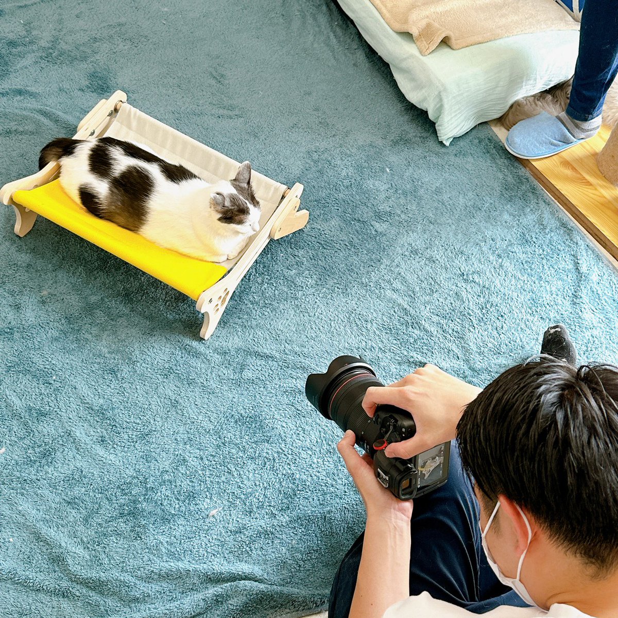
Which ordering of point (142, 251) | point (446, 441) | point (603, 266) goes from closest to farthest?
point (446, 441)
point (142, 251)
point (603, 266)

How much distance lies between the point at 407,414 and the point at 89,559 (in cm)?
75

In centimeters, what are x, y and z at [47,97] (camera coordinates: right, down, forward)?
(-86, -70, 198)

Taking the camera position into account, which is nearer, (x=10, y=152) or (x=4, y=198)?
(x=4, y=198)

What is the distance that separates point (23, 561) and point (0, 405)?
0.37 m

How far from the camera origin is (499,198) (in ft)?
6.33

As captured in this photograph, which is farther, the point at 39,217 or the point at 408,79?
the point at 408,79

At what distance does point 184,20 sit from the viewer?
2285mm

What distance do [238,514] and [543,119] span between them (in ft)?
5.25

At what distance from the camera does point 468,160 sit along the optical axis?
201 centimetres

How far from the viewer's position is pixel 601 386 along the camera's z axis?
0.59 m

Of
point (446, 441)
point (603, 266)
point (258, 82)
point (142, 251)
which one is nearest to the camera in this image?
point (446, 441)

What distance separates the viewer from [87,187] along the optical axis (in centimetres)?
147

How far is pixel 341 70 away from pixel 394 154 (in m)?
0.45

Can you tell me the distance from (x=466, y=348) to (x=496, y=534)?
0.92 meters

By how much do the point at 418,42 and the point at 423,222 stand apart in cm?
64

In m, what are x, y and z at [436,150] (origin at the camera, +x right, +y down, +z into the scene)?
(0.43, -0.53, 2.02)

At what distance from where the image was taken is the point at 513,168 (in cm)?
201

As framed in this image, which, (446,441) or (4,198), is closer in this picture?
(446,441)

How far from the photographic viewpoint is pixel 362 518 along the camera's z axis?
131 centimetres

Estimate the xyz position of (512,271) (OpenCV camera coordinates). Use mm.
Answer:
(596, -109, 1762)

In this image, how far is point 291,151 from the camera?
1958mm

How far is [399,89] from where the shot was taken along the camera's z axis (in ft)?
7.07
